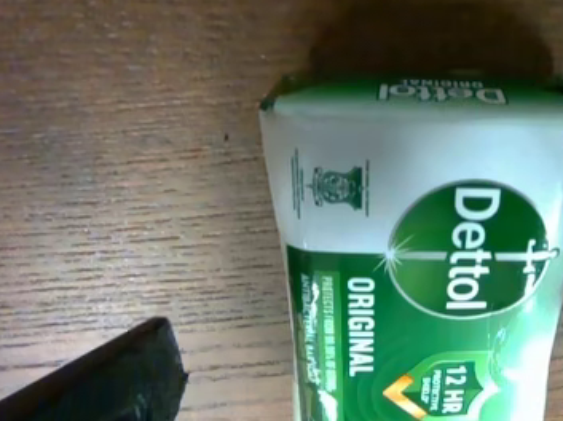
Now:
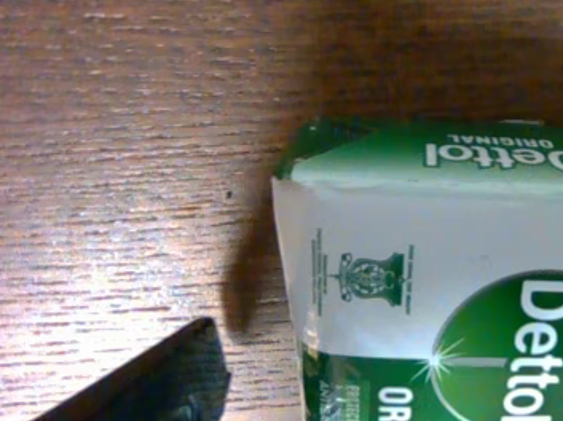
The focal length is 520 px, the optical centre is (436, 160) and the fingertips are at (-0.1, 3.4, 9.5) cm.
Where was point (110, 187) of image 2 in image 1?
[127, 133]
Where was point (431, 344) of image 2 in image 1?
[387, 240]
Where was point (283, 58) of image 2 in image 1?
[267, 22]
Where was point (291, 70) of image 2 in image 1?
[274, 33]
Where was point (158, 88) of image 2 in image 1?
[165, 48]
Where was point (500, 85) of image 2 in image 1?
[446, 42]
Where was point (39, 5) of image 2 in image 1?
out of view
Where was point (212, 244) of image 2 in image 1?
[213, 181]
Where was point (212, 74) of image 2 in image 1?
[210, 36]
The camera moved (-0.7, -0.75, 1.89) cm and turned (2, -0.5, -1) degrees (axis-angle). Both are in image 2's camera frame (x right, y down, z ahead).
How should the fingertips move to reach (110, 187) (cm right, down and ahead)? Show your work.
In image 1: (127, 133)
Lens distortion: small
With the camera's turn undone = (127, 133) rotated by (-2, 0.5, 1) degrees = (134, 146)
Disparity in y = 146 - 187 = -41 px
Pixels from centre = 146 - 160 = -14 px
Depth = (focal length * move down - pixels from centre * move ahead) / disparity = (520 * (-0.75) - (-14) * 1.89) / (-41) = (-390 - (-26.46)) / (-41) = -363.54 / (-41) = 8.9 cm
Right of the camera = (x - centre x) * depth / focal length = (110 - 436) * 8.9 / 520 = -5.6 cm
Down from the camera = (y - centre y) * depth / focal length = (187 - 160) * 8.9 / 520 = 0.5 cm
From the fingertips = (right, down, depth) - fingertips = (-5.6, 0.5, 8.9) - (-0.1, 3.4, 9.5) = (-5.5, -2.9, -0.6) cm
If I closed now, would that point be between the fingertips? no
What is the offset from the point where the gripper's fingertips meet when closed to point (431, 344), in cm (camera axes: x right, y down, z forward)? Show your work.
In image 1: (387, 240)
Lens distortion: small
With the camera's turn undone = (387, 240) rotated by (-2, 0.5, 1) degrees = (390, 258)
Disparity in y = 258 - 344 = -86 px
Pixels from centre = 258 - 160 = 98 px
Depth = (focal length * move down - pixels from centre * move ahead) / disparity = (520 * (-0.75) - 98 * 1.89) / (-86) = (-390 - 185.22) / (-86) = -575.22 / (-86) = 6.7 cm
Right of the camera = (x - centre x) * depth / focal length = (431 - 436) * 6.7 / 520 = -0.1 cm
Down from the camera = (y - centre y) * depth / focal length = (344 - 160) * 6.7 / 520 = 2.4 cm
From the fingertips = (right, down, depth) - fingertips = (-0.1, 2.4, 6.7) - (-0.1, 3.4, 9.5) = (0.0, -1.0, -2.8) cm
If I closed now, would that point be between the fingertips? no
